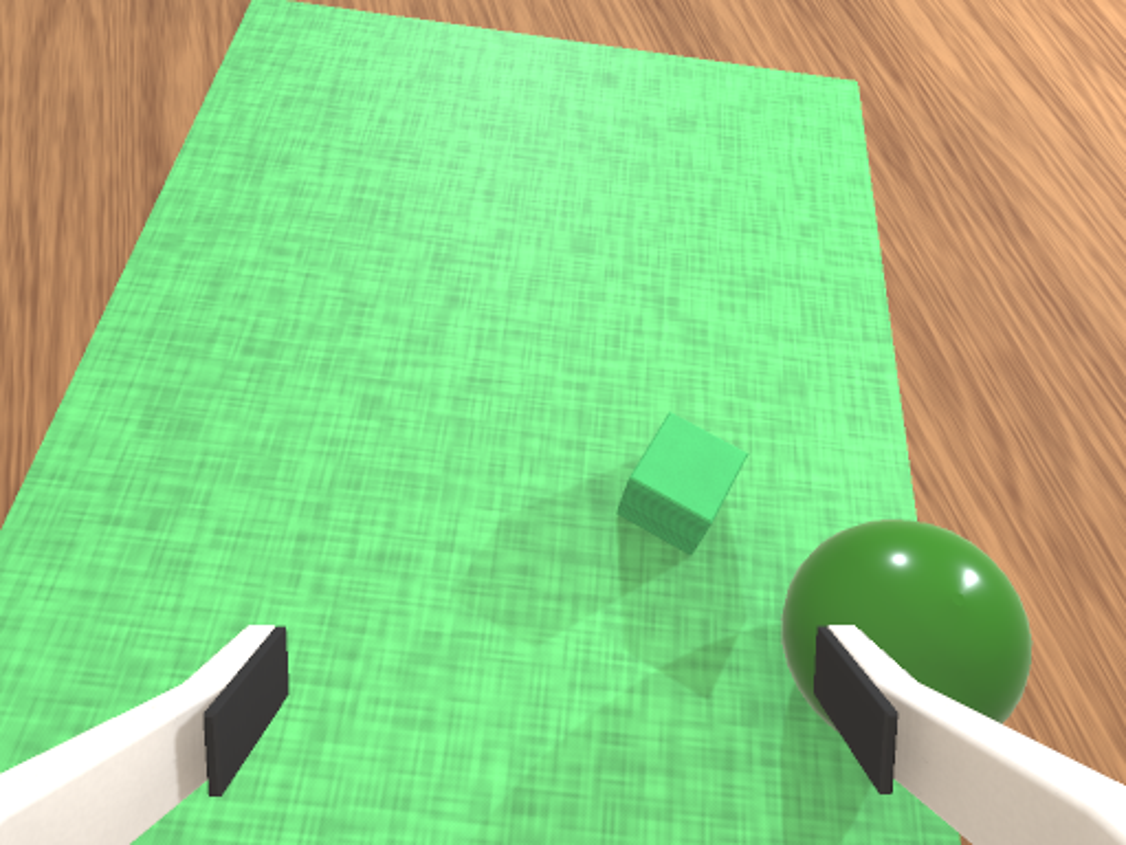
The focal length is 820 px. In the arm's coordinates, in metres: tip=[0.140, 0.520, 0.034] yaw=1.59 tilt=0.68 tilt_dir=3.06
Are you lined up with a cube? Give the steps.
Cube: at (680, 483)
Spot straight below the gripper: (524, 747)
Offset right in the image ≈ 0.046 m
Offset up in the image ≈ 0.075 m
Image right, in the arm's axes = (cos(yaw), sin(yaw)) = (cos(1.59), sin(1.59)) = (-0.019, 1.000)
Image up, in the arm's axes = (-sin(yaw), cos(yaw)) = (-1.000, -0.019)
Move = offset right · image right + offset up · image up = 0.046 · (-0.019, 1.000) + 0.075 · (-1.000, -0.019) = (-0.076, 0.045) m
Target = tip + move = (0.140, 0.520) + (-0.076, 0.045) = (0.064, 0.565) m
Length of the move = √((-0.076)² + 0.045²) = 0.088 m
Lined up (within 0.02 m)? 0.088 ≥ 0.02, so no
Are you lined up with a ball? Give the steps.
Ball: at (913, 612)
Spot straight below the gripper: (524, 747)
Offset right in the image ≈ 0.095 m
Offset up in the image ≈ 0.024 m
Image right, in the arm's axes = (cos(yaw), sin(yaw)) = (cos(1.59), sin(1.59)) = (-0.019, 1.000)
Image up, in the arm's axes = (-sin(yaw), cos(yaw)) = (-1.000, -0.019)
Move = offset right · image right + offset up · image up = 0.095 · (-0.019, 1.000) + 0.024 · (-1.000, -0.019) = (-0.026, 0.095) m
Target = tip + move = (0.140, 0.520) + (-0.026, 0.095) = (0.114, 0.615) m
Length of the move = √((-0.026)² + 0.095²) = 0.098 m
Lined up (within 0.02 m)? 0.098 ≥ 0.02, so no
